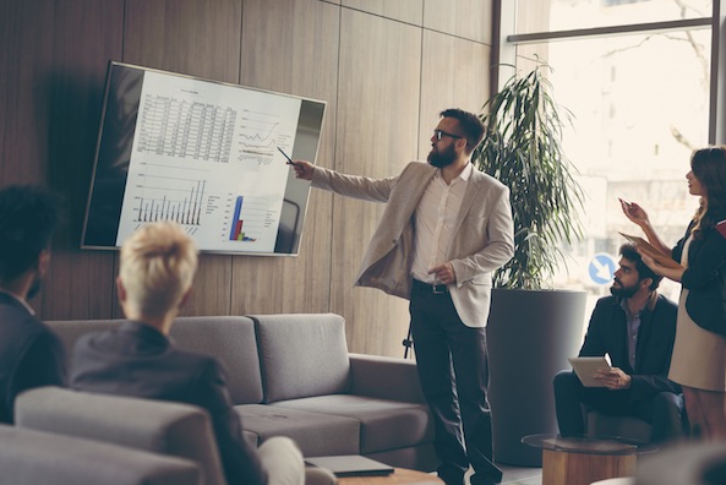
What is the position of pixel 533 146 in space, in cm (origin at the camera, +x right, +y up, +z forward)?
(103, 58, 600)

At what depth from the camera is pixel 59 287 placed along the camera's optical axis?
14.7ft

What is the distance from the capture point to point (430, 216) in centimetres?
483

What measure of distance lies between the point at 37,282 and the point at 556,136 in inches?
190

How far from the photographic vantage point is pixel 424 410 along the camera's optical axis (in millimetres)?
4980

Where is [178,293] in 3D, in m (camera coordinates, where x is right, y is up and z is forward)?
(-0.40, -0.11, 2.17)

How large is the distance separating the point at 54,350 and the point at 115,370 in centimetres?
30

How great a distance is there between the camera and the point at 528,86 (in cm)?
615

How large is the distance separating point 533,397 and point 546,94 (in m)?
1.88

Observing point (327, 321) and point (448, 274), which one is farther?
point (327, 321)

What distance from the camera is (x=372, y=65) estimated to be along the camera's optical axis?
5.99 metres

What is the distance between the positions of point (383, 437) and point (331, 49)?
2287 mm

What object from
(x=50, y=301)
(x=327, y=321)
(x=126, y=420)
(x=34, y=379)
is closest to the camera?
(x=126, y=420)

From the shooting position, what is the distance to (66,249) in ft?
14.7

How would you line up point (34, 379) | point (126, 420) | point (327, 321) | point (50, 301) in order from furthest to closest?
point (327, 321) → point (50, 301) → point (34, 379) → point (126, 420)

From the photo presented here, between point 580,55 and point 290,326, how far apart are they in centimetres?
295

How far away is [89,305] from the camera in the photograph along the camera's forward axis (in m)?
4.59

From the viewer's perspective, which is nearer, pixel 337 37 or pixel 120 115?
pixel 120 115

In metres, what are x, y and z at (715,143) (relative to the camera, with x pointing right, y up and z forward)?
(2.12, 0.59, 5.97)

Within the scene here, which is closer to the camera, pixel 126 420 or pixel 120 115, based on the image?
pixel 126 420

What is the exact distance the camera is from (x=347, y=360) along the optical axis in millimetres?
5455

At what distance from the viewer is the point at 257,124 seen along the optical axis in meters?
5.16

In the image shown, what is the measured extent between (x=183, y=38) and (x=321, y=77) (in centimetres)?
98
